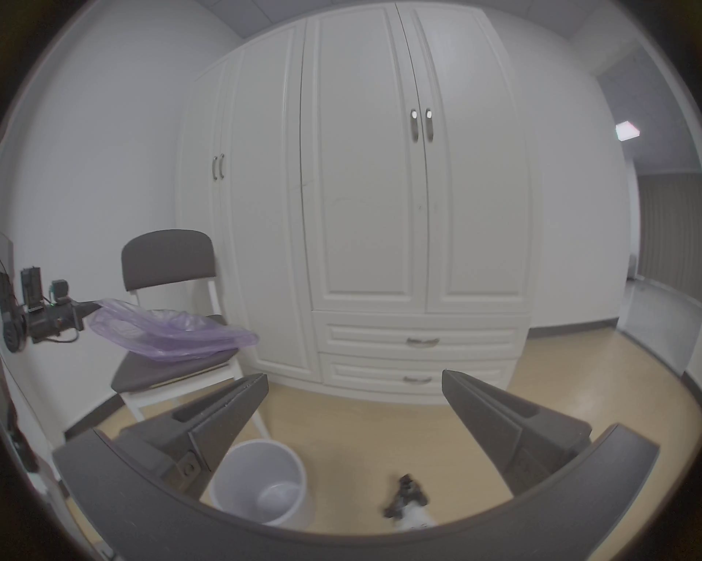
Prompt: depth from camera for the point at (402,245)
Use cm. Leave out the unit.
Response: 56.2

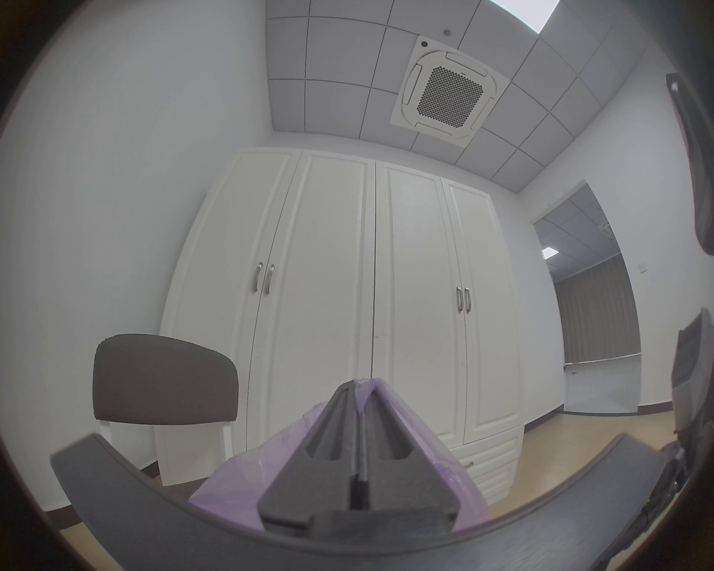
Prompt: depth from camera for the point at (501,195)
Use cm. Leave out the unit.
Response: 209.9

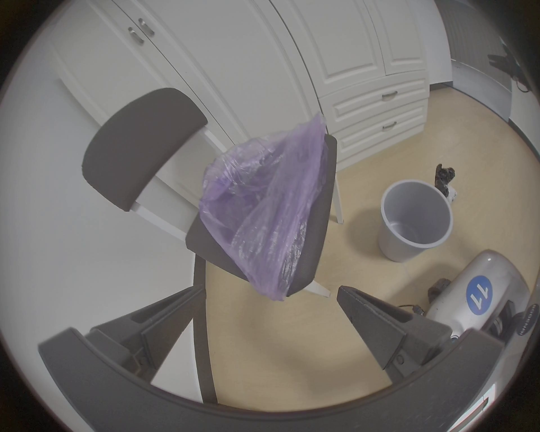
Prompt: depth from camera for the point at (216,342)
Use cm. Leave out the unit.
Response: 58.5

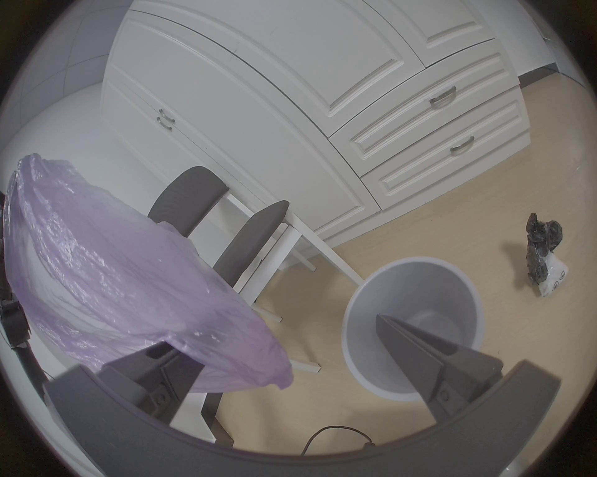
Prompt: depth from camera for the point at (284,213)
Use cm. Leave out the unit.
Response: 35.2

